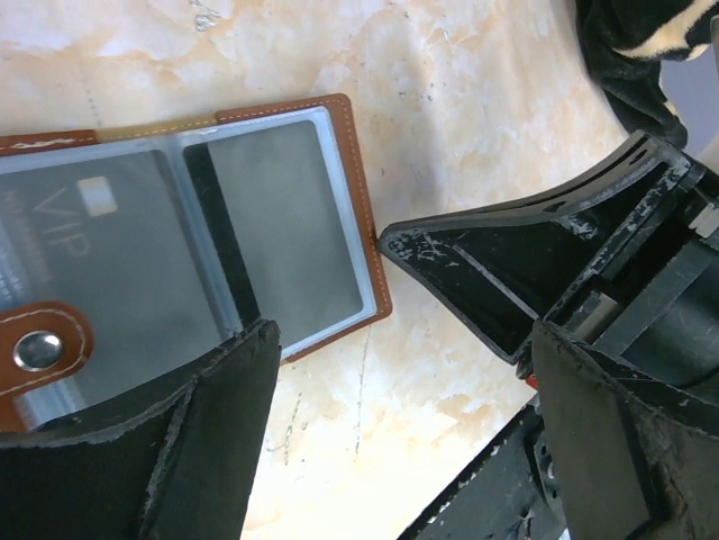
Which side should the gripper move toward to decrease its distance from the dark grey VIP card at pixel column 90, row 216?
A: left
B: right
A
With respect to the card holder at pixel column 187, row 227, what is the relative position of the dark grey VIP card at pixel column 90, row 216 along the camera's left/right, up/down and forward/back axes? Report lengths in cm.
left by 2.0 cm; up by 0.2 cm; back by 2.2 cm
